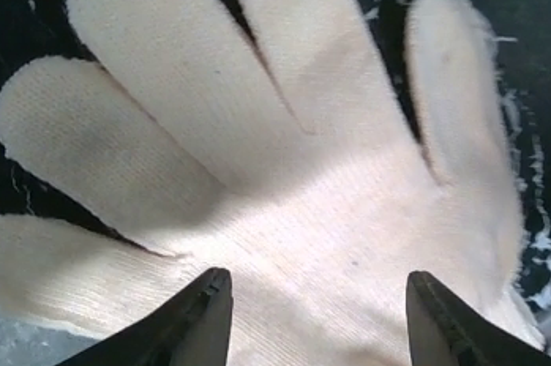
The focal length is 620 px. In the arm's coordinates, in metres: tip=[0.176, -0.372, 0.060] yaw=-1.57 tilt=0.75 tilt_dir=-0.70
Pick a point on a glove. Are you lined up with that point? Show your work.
Glove: at (261, 156)
Where the gripper would land, going straight down: (256, 238)
Gap right in the picture ≈ 0.002 m
Gap up in the picture ≈ 0.024 m
Picture right, in the arm's axes = (cos(yaw), sin(yaw)) = (cos(-1.57), sin(-1.57)) = (0.001, -1.000)
Picture up, in the arm's axes = (-sin(yaw), cos(yaw)) = (1.000, 0.001)
Move = gap right * picture right + gap up * picture up = 0.002 * (0.001, -1.000) + 0.024 * (1.000, 0.001) = (0.024, -0.002) m
Target = tip + move = (0.176, -0.372) + (0.024, -0.002) = (0.200, -0.374) m
Distance to move = sqrt(0.024^2 + (-0.002)^2) = 0.024 m
Lined up (within 0.02 m)? 0.024 >= 0.02, so no
